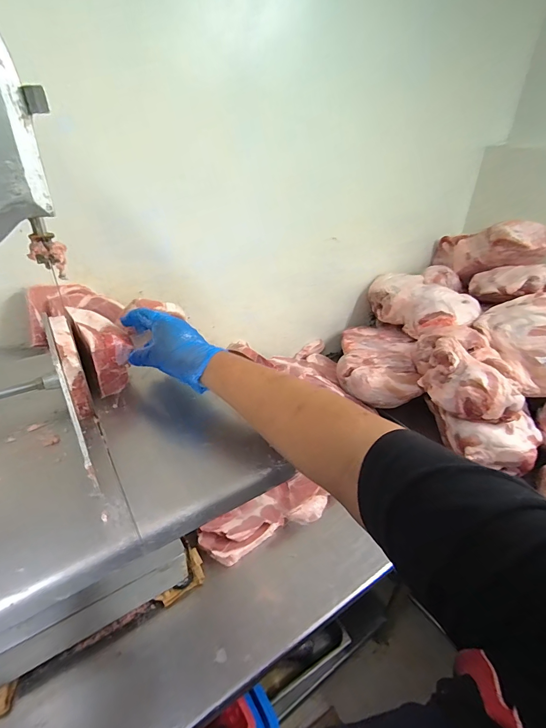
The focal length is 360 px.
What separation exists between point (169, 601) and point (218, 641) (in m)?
0.106

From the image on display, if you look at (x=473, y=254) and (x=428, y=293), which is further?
(x=473, y=254)

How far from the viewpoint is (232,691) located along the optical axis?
54.5 centimetres

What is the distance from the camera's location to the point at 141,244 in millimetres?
796

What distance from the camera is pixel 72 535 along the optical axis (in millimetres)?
352

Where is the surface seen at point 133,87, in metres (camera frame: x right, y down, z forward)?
(-0.282, -0.561, 0.733)

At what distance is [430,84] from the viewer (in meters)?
1.139

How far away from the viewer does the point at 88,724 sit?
1.669 feet

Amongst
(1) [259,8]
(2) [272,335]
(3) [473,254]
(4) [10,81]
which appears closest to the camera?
(4) [10,81]

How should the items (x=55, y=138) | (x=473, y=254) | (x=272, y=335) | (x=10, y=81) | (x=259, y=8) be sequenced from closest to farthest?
(x=10, y=81) → (x=55, y=138) → (x=259, y=8) → (x=272, y=335) → (x=473, y=254)

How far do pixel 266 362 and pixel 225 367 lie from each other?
46.8cm

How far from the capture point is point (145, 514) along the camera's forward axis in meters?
0.374

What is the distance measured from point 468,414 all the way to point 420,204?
82.4cm

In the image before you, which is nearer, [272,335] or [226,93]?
[226,93]

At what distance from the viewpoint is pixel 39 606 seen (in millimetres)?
311

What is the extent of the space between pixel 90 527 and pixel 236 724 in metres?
0.782

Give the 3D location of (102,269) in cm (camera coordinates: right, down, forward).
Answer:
(-35.9, -20.0, 76.2)

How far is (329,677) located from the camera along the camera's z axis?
3.586 ft

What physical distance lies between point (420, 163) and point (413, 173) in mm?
50

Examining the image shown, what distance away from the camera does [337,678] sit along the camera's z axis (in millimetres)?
1098

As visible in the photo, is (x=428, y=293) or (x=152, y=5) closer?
(x=152, y=5)

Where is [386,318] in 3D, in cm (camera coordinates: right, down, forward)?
(37.4, -15.1, 119.4)

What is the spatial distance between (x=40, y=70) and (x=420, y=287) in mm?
1050
